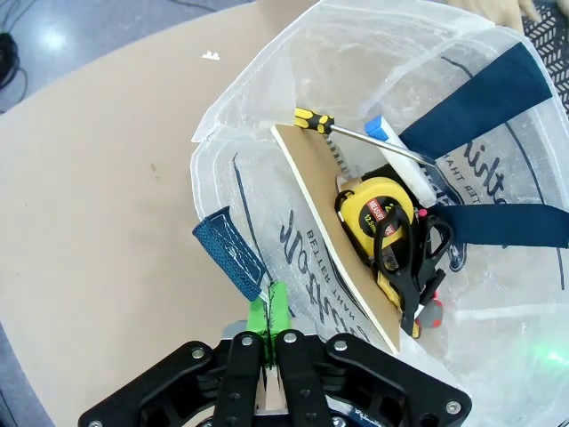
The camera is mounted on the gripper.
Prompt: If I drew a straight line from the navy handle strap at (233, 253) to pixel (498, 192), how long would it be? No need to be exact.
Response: Close to 18 centimeters.

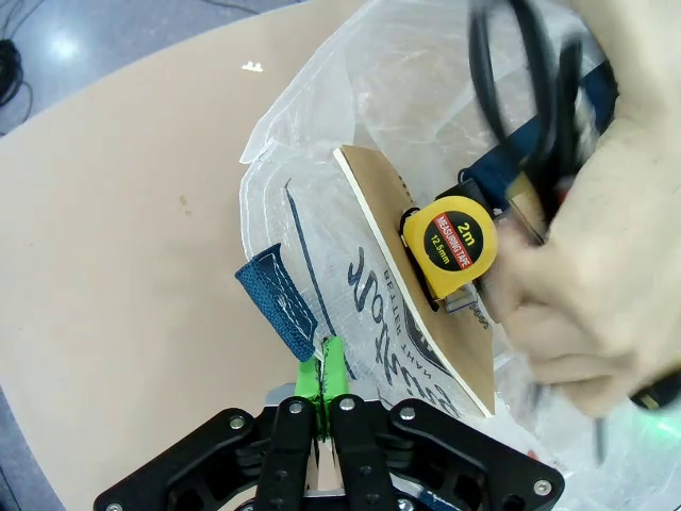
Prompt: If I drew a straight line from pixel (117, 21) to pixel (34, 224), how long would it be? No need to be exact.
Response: Close to 140 centimeters.

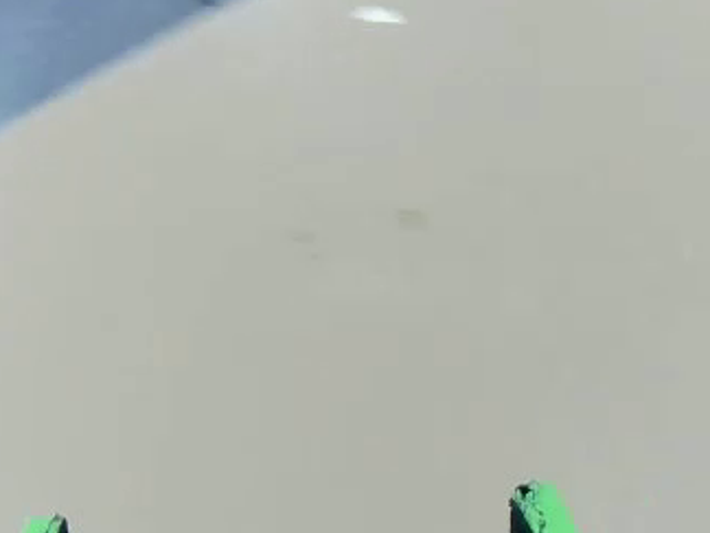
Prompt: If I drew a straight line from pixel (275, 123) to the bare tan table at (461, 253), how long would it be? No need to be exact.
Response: Close to 13 centimeters.

